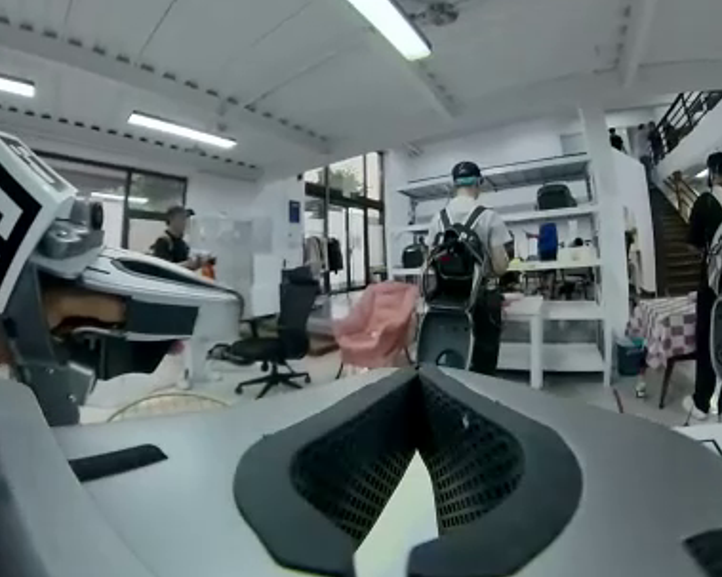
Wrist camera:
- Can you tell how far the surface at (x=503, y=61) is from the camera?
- around 71.6 in
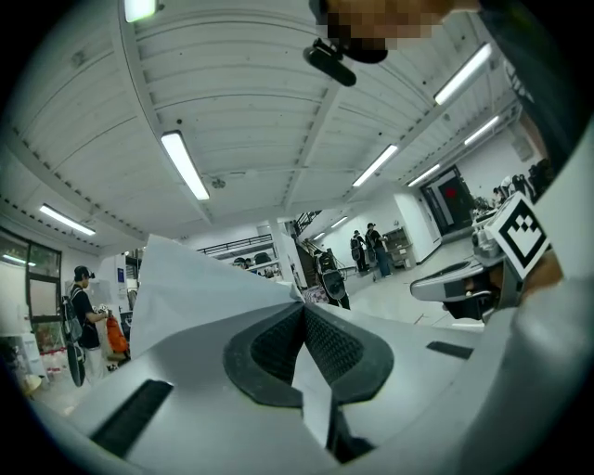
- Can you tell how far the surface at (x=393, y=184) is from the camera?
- around 158.6 in
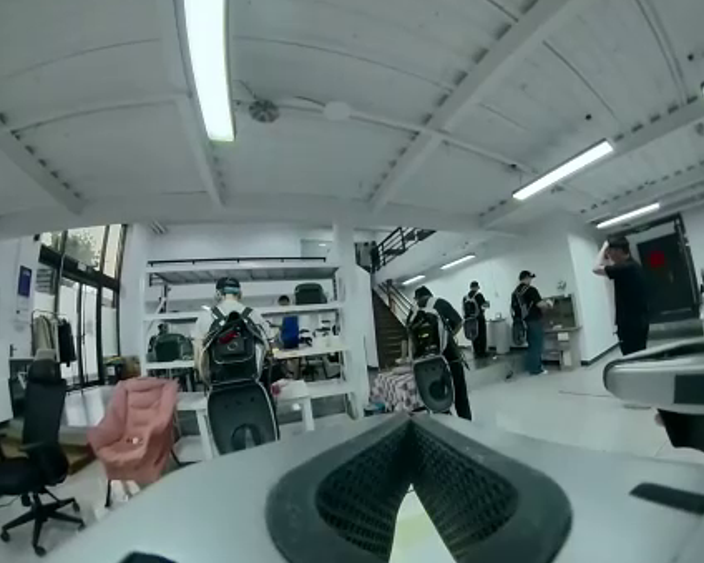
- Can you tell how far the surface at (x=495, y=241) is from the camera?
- around 179.9 in
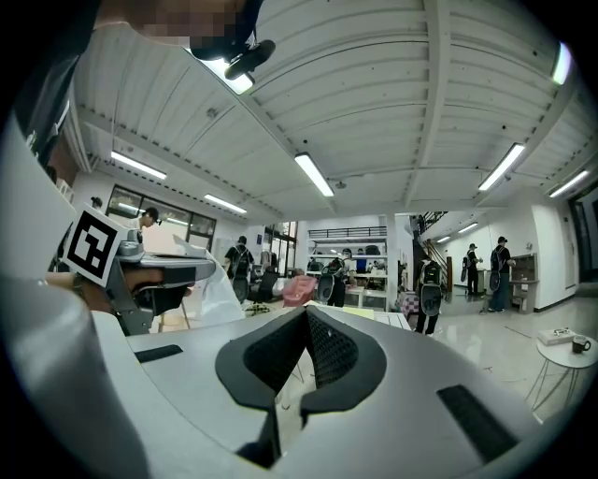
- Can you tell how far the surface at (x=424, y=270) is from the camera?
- around 69.8 in
